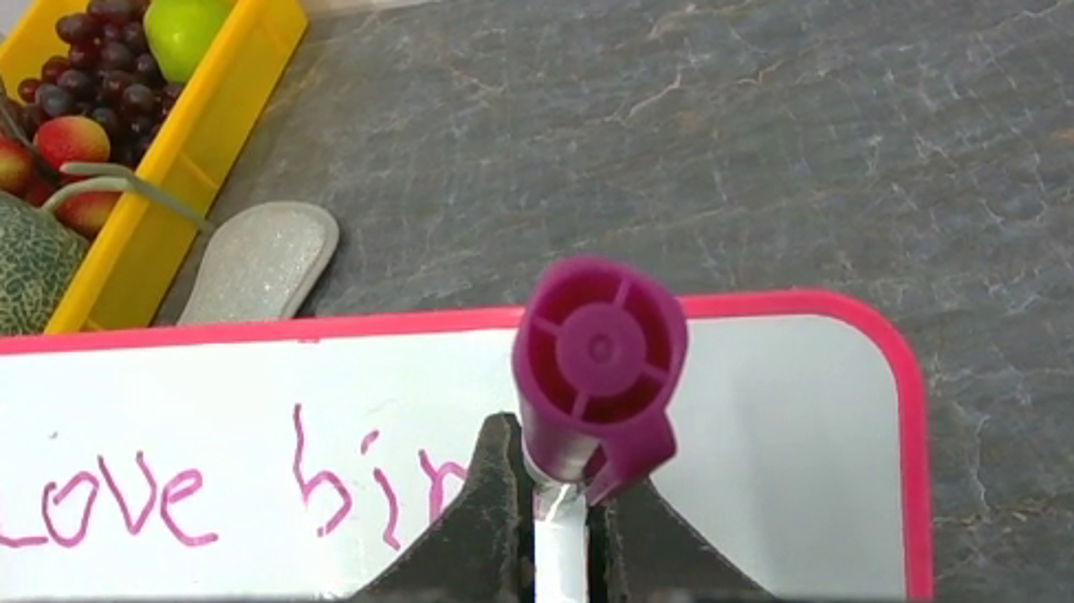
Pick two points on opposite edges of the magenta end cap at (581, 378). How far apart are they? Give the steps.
Physical size ≈ 1.2 cm
Endpoints: (513, 371), (672, 389)
Apparent size = √((672 − 513)² + (389 − 371)²) = 160 px
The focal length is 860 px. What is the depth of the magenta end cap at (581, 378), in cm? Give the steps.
Depth = focal length × physical size / apparent size = 860 × 1.2 / 160 = 6.5 cm
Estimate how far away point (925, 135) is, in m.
0.422
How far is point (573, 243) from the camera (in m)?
0.458
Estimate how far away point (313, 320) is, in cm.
23.4
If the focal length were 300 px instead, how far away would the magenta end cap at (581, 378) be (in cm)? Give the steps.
Depth = focal length × physical size / apparent size = 300 × 1.2 / 160 = 2.2 cm
